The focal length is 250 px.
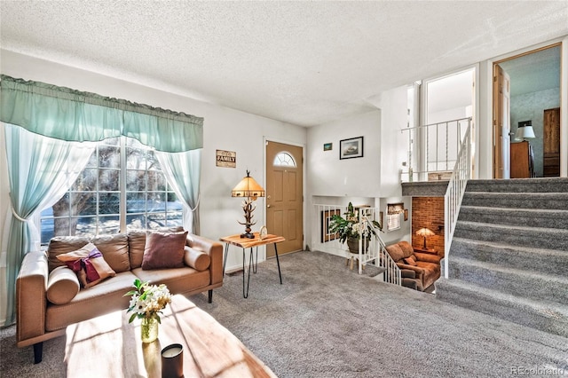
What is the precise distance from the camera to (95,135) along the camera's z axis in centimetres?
265

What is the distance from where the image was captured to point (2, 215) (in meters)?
2.26

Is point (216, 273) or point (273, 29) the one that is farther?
point (216, 273)

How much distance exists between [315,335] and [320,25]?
2.56 meters

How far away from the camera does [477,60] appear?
8.38ft

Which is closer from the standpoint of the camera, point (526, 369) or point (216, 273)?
point (526, 369)

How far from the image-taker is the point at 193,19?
1896 mm

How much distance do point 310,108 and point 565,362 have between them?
3727 millimetres

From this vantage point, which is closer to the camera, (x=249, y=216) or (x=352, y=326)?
(x=352, y=326)

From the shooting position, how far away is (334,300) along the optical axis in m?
2.74

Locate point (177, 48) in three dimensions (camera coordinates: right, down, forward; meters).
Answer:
(-0.98, -1.30, 2.28)

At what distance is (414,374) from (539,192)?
3036 mm

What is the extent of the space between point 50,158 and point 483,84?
5.80 meters

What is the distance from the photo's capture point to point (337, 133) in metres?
4.64

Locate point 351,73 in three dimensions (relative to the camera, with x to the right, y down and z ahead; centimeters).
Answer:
(77, -132, 281)

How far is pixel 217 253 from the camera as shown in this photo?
9.09 ft

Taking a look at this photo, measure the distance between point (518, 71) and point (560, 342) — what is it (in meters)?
4.89

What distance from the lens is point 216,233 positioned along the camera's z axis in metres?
3.73

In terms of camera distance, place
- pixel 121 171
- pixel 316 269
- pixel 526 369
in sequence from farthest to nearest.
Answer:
pixel 316 269 > pixel 121 171 > pixel 526 369

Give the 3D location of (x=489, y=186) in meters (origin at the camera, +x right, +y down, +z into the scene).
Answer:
(2.93, -0.03, 3.52)

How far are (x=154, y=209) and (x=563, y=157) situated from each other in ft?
17.3

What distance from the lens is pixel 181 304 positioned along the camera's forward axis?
1898 millimetres

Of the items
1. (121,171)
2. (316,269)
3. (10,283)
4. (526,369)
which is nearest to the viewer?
(526,369)
